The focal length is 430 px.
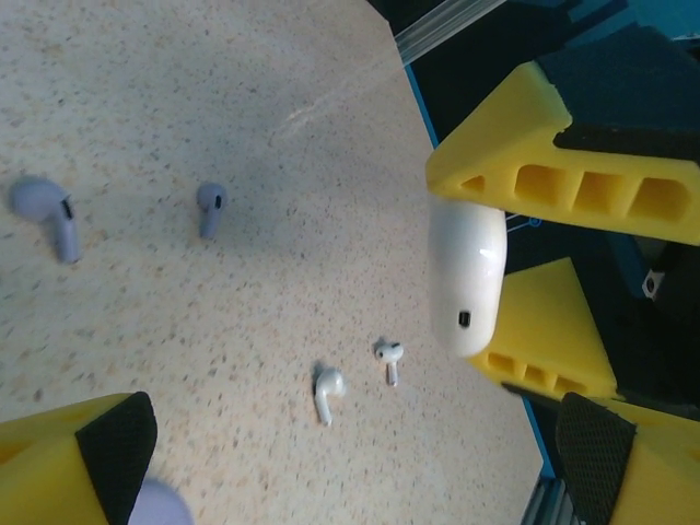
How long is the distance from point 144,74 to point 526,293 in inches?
8.83

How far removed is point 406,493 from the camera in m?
0.292

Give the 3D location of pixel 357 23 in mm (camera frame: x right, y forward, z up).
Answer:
(10, 561, 316)

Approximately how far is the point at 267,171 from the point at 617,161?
23.7cm

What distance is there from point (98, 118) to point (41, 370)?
11.8 cm

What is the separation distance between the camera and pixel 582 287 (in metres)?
0.163

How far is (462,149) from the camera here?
0.108m

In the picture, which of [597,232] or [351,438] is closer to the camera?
[351,438]

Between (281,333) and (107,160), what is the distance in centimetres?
12.6

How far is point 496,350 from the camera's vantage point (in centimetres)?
14.7

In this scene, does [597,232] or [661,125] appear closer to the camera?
[661,125]

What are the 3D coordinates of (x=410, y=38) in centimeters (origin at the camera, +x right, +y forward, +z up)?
(10.4, 72.1, 38.0)

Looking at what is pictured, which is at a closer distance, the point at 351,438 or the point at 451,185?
the point at 451,185

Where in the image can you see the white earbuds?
(328,385)

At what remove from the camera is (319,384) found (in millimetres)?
252

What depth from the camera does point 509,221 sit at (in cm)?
65.5

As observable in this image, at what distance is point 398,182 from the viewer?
48.5cm

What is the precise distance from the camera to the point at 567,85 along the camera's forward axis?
0.314ft
